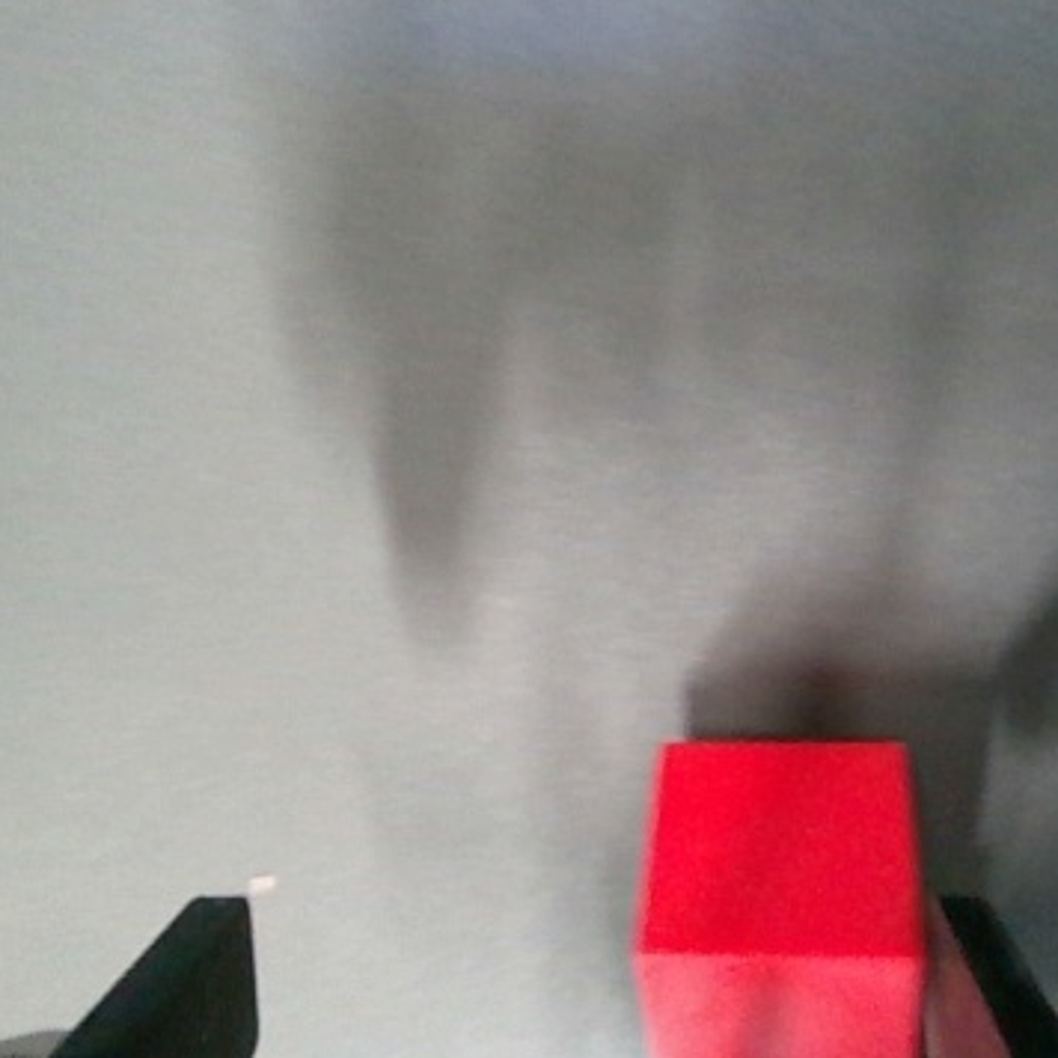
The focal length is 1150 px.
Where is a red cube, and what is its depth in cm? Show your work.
Location: (786, 916)
Endpoints: (640, 921), (922, 921)
Span in the image = 922 - 640 = 282 px
Physical span ≈ 3.5 cm
Depth = focal length * physical span / span in the image = 1150 * 3.5 / 282 = 14.3 cm
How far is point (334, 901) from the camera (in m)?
0.207
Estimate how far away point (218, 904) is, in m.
0.144
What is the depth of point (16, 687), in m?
0.191
